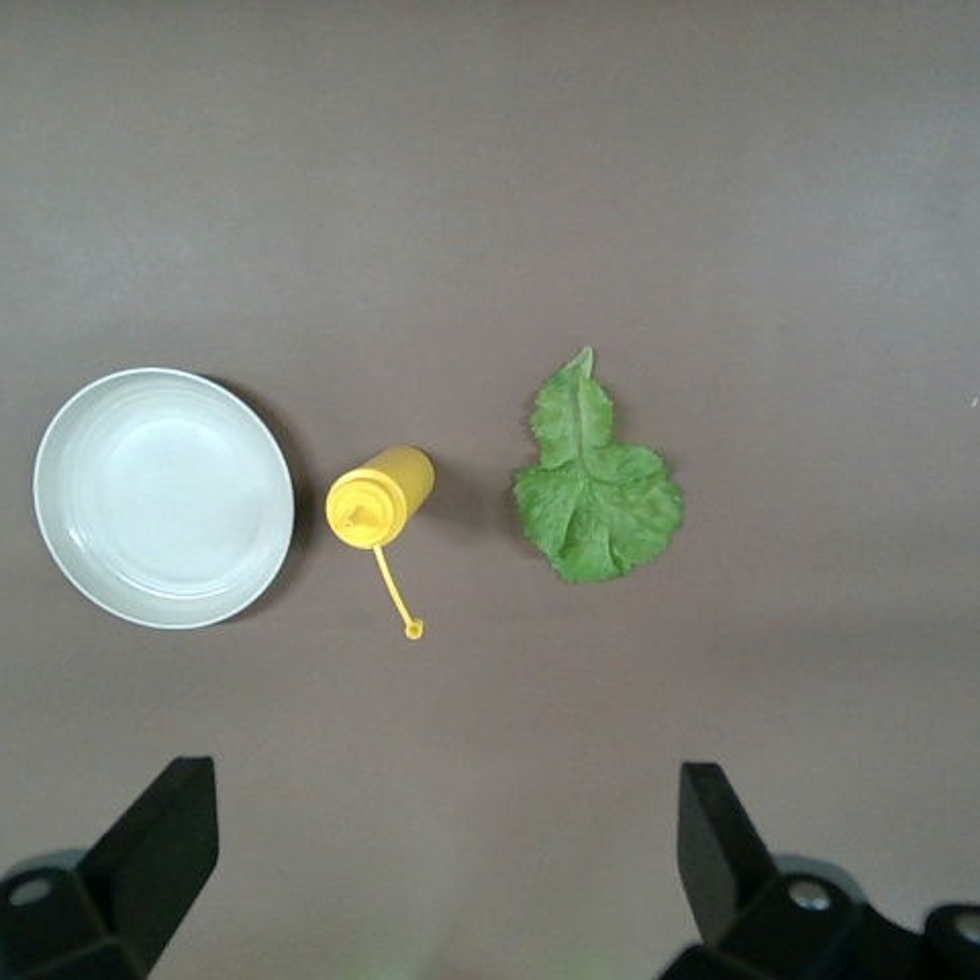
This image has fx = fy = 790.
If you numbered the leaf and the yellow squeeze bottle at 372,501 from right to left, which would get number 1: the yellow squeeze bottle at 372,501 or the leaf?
The leaf.

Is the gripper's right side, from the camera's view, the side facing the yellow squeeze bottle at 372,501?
No.

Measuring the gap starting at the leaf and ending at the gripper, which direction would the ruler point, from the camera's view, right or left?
Left.

